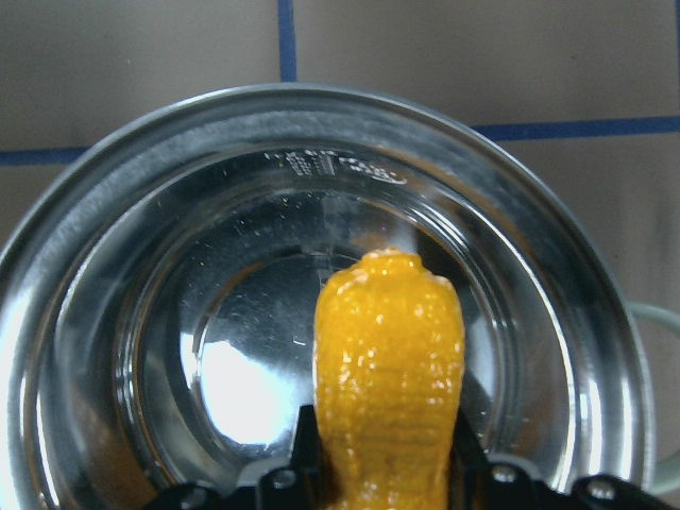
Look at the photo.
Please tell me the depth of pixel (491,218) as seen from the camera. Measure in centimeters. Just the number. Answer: 18.3
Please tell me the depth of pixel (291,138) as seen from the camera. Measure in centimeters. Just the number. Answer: 18.2
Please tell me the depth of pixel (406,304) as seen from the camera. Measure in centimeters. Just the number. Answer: 13.3
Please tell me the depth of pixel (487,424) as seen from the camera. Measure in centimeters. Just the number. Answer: 23.5
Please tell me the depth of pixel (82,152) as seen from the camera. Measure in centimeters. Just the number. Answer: 30.1
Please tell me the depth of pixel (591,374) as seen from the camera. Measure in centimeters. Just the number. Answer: 17.4
